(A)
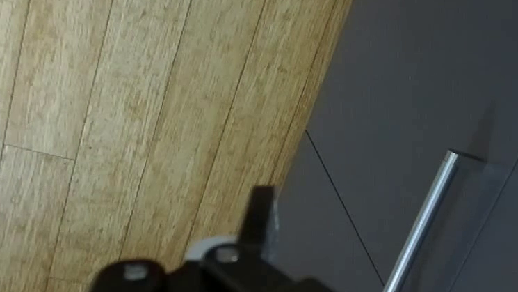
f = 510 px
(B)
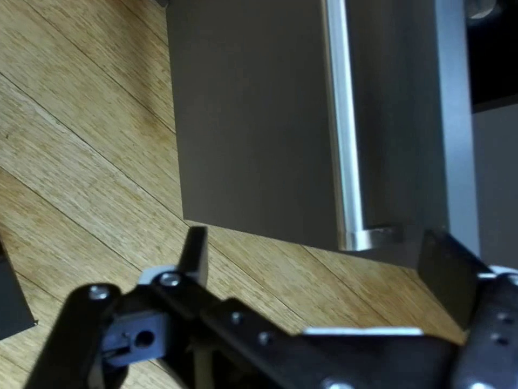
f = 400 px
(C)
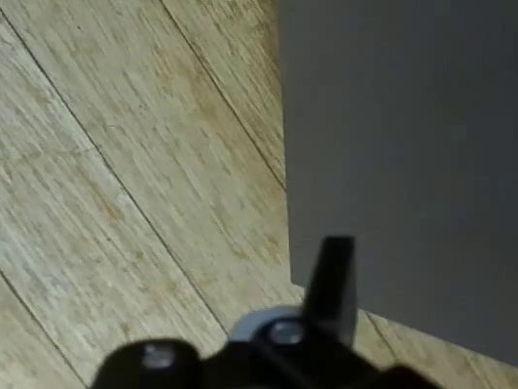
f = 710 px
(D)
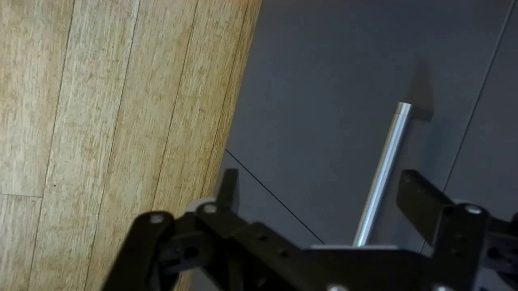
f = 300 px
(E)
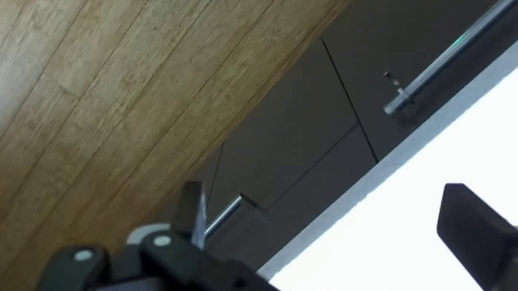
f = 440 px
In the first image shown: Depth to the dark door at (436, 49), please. 576 millimeters.
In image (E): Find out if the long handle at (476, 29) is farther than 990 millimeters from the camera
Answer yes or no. No.
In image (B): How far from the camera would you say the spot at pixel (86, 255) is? 780 millimeters.
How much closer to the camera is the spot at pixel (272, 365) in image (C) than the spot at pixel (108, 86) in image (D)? 656 millimeters.
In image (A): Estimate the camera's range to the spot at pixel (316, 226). 818 millimeters.
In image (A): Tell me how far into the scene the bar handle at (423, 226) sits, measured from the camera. 457 millimeters.
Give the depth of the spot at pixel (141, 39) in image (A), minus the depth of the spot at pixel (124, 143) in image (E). -383 millimeters.
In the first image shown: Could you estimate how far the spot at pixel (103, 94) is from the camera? 1069 millimeters.
